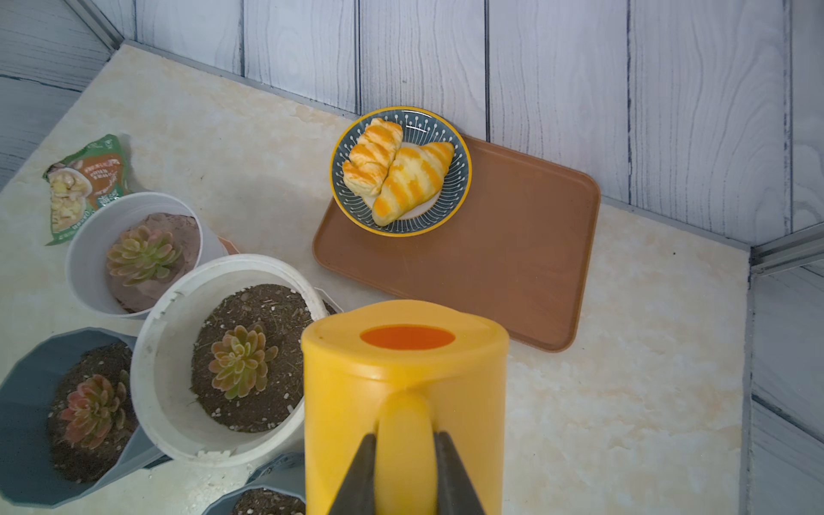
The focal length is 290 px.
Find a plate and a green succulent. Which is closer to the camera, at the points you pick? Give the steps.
Plate: at (425, 125), depth ≈ 43.2 cm
Green succulent: at (141, 256), depth ≈ 30.3 cm
Comparison: 30.3 < 43.2
Closer to the camera: green succulent
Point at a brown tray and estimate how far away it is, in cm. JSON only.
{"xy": [502, 263], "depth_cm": 41.7}
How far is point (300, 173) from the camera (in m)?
0.466
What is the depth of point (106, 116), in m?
0.501
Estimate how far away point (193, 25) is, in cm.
47.3
